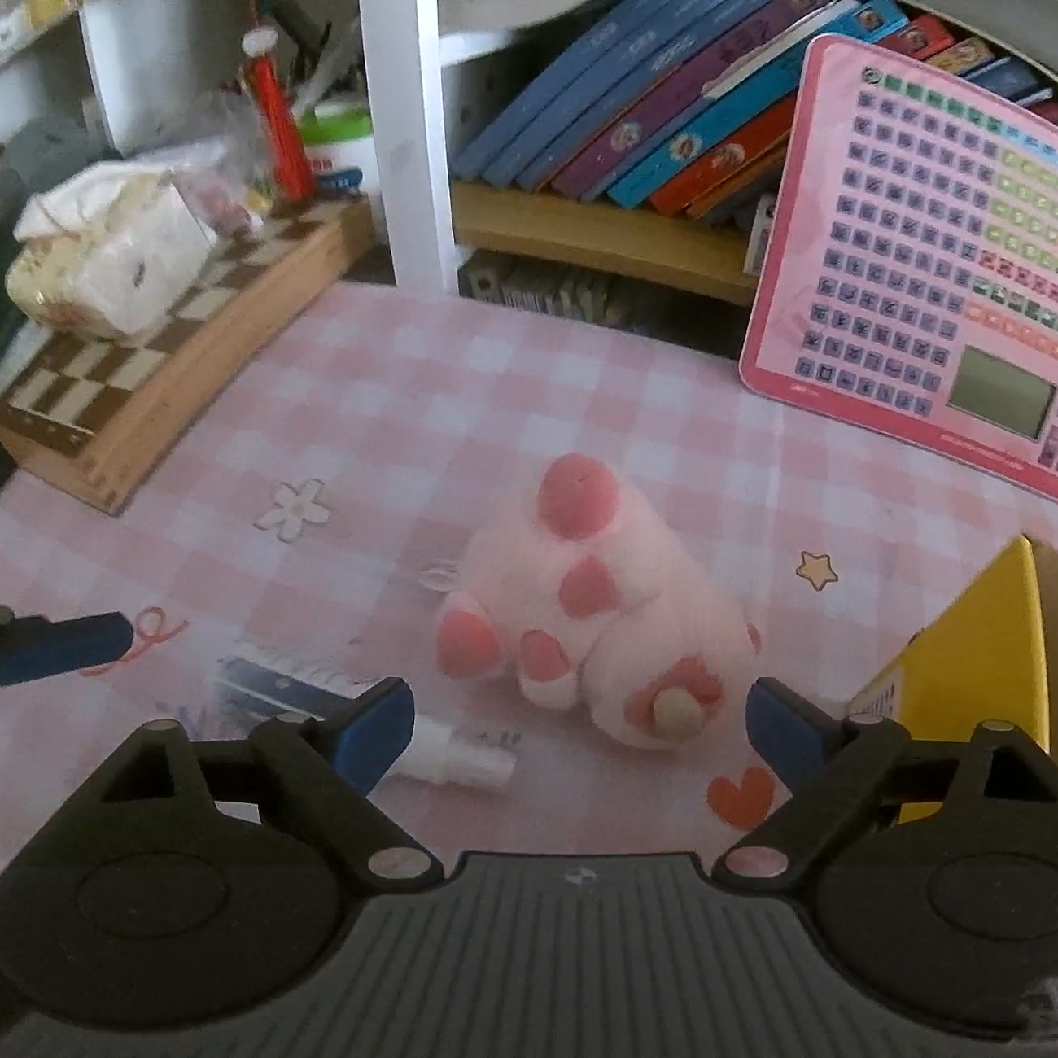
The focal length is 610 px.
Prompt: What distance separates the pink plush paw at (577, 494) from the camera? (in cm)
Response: I'd estimate 17.0 centimeters.

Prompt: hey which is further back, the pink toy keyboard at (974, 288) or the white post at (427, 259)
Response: The white post, it's more distant.

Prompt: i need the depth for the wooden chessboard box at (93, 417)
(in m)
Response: Close to 0.237 meters.

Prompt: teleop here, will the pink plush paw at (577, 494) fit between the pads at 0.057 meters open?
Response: yep

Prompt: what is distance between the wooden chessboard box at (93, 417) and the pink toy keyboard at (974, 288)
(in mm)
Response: Straight line: 472 millimeters.

